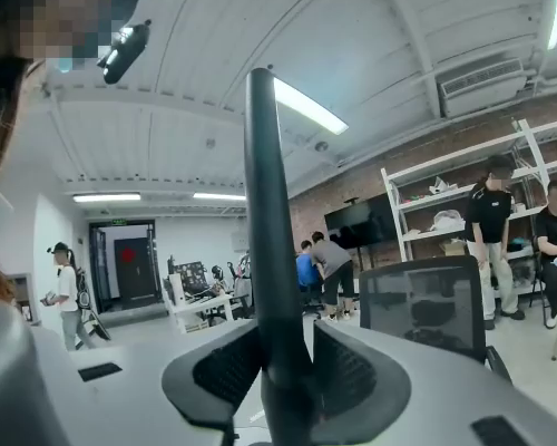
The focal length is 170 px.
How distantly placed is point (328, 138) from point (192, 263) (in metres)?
2.928

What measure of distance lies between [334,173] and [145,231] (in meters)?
5.657

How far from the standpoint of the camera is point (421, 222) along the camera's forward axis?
7.265 ft

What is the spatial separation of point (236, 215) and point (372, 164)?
4.528 metres

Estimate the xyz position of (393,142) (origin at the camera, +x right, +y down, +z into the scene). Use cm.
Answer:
(202.2, -148.8, 250.7)

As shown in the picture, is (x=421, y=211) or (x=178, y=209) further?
(x=178, y=209)

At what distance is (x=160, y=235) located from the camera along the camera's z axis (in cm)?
448.0

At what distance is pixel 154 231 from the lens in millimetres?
4567

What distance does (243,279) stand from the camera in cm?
230.9

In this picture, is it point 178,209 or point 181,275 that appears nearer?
point 181,275

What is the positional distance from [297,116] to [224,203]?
11.141 ft

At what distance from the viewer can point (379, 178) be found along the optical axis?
9.285ft

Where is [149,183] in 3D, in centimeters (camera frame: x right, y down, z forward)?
(-268.2, -87.0, 305.1)

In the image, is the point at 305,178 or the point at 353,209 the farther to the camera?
the point at 305,178

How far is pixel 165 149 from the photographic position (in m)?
2.386

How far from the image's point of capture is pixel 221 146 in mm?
2688

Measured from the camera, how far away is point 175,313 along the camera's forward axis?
1324 mm
